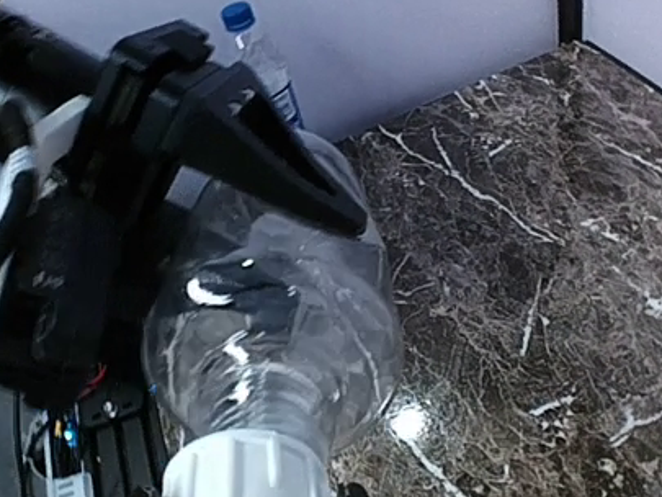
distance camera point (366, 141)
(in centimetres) 69.3 cm
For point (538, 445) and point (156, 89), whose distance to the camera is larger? point (538, 445)
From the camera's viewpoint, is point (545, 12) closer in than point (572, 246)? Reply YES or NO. NO
